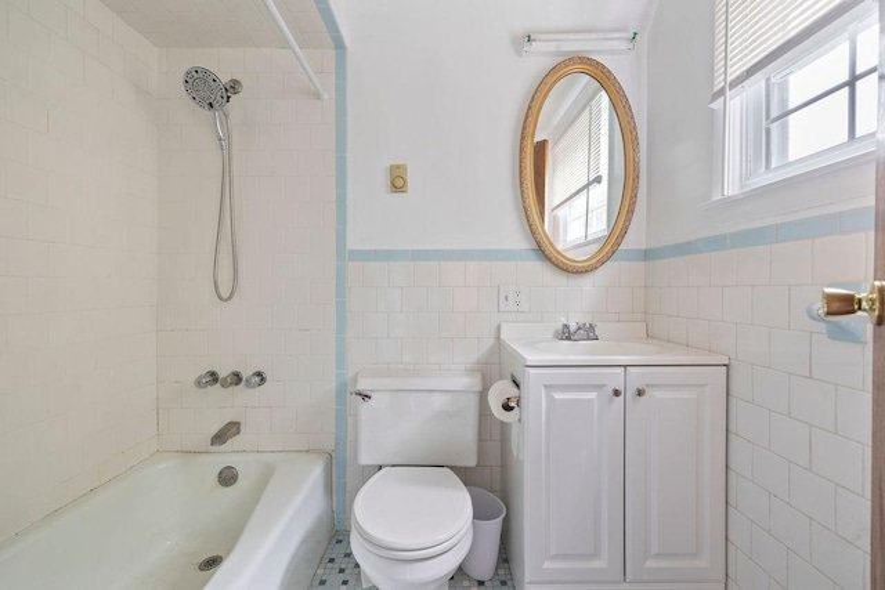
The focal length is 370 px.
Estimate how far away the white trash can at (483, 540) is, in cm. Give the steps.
Endpoints: (487, 490), (480, 581)
Real span: about 34.9 cm
Apparent span = sqrt((487 - 480)^2 + (581 - 490)^2) = 91 px
Depth = focal length * real span / apparent span = 370 * 34.9 / 91 = 141.9 cm
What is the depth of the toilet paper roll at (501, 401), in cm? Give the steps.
Endpoints: (504, 379), (504, 422)
Real span: about 15.8 cm
Apparent span = 422 - 379 = 43 px
Depth = focal length * real span / apparent span = 370 * 15.8 / 43 = 136.0 cm
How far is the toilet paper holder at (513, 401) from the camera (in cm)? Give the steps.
Endpoints: (513, 374), (504, 409)
Real span: about 12.9 cm
Apparent span = sqrt((513 - 504)^2 + (409 - 374)^2) = 36 px
Depth = focal length * real span / apparent span = 370 * 12.9 / 36 = 132.6 cm
